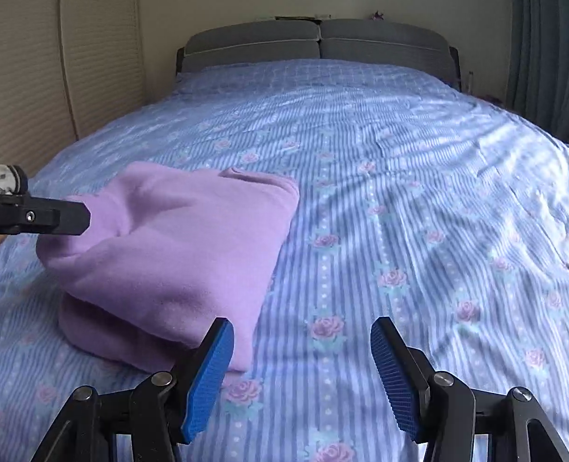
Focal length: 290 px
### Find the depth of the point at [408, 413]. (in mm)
approximately 65 mm

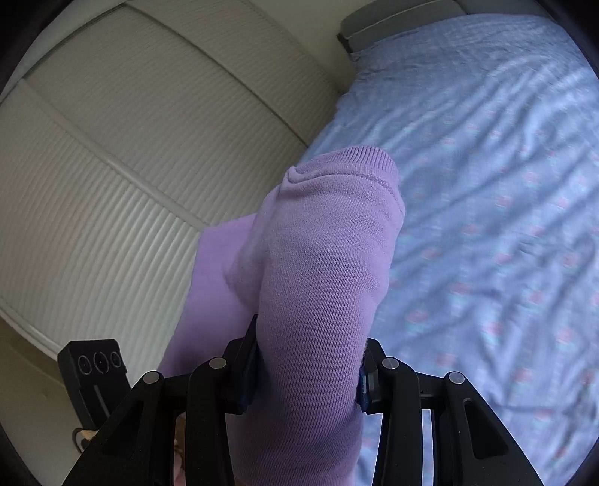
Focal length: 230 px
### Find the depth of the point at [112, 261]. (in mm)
approximately 604 mm

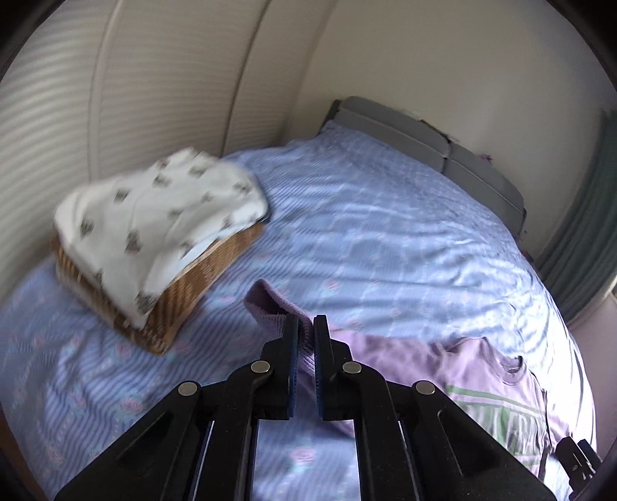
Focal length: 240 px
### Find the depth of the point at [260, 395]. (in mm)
approximately 61 mm

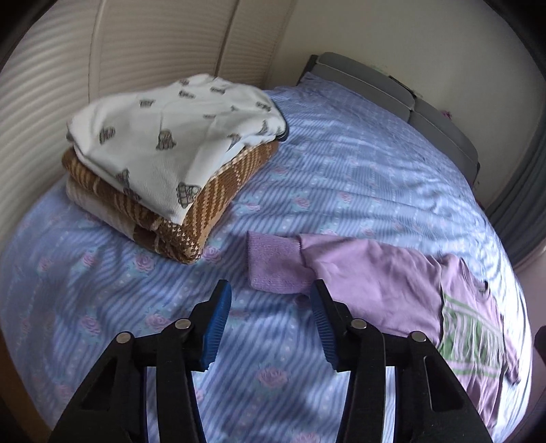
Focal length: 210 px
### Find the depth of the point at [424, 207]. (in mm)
approximately 385 mm

